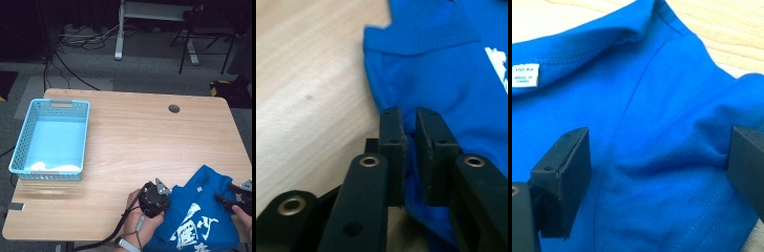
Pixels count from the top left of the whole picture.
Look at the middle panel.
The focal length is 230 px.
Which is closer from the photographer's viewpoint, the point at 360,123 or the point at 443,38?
the point at 360,123

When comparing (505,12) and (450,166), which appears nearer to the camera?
(450,166)

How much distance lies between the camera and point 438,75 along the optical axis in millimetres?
134

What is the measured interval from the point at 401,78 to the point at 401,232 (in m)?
0.081

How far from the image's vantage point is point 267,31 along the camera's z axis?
14.1 centimetres

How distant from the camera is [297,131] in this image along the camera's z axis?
4.57 inches

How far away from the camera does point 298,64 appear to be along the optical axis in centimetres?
13.4

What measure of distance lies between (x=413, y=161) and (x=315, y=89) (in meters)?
0.068

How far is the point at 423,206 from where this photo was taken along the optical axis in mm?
96

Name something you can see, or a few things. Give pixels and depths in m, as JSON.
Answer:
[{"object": "blue T-shirt", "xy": [461, 88], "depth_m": 0.134}]

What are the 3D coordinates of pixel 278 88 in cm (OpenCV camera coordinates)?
(-5.6, -2.0, 12.5)

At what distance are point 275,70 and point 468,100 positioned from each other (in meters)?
0.111

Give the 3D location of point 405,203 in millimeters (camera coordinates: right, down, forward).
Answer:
(10, 32, 96)

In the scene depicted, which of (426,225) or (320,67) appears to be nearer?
(426,225)

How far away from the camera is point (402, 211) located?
96mm

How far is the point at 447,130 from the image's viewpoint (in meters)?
0.086

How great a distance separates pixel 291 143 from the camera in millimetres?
113

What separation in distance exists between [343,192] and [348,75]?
91 millimetres
